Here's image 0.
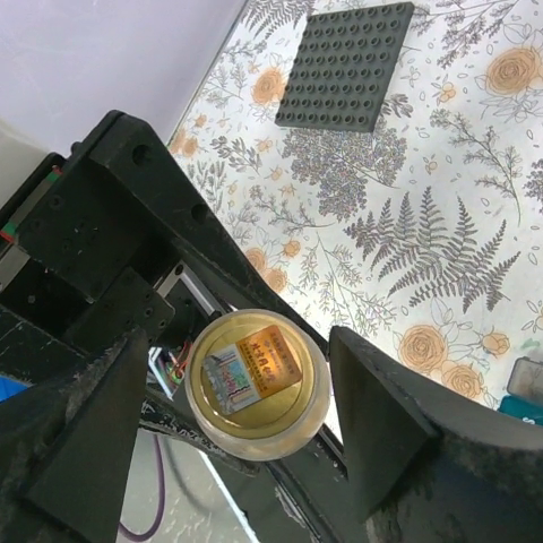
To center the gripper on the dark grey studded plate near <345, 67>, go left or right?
right
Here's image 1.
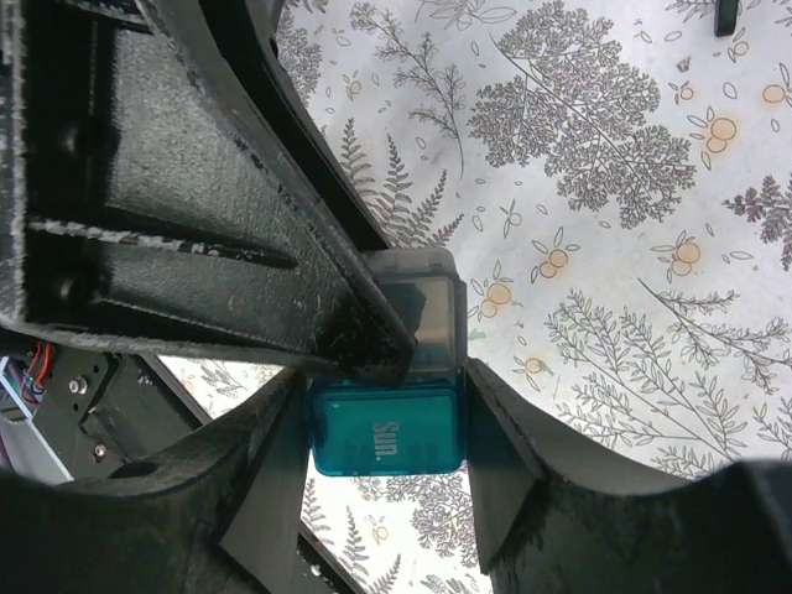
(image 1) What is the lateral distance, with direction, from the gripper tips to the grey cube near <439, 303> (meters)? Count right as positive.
+0.012
